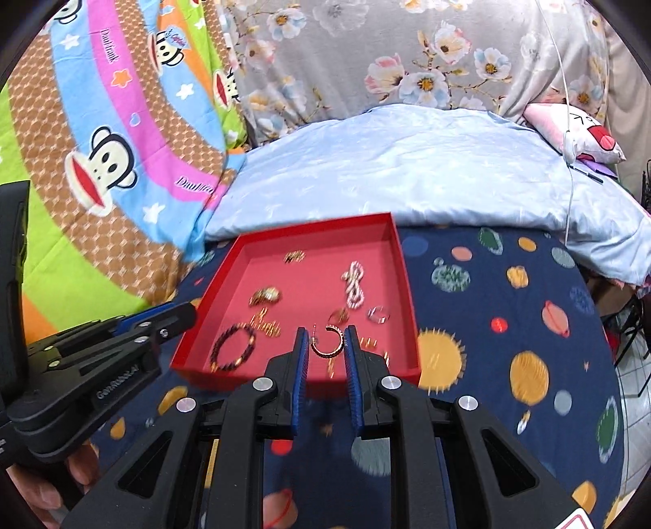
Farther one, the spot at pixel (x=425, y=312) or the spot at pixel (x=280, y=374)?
The spot at pixel (x=425, y=312).

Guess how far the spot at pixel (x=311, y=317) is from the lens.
29.2 cm.

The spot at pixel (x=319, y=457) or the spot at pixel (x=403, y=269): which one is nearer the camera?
The spot at pixel (x=319, y=457).

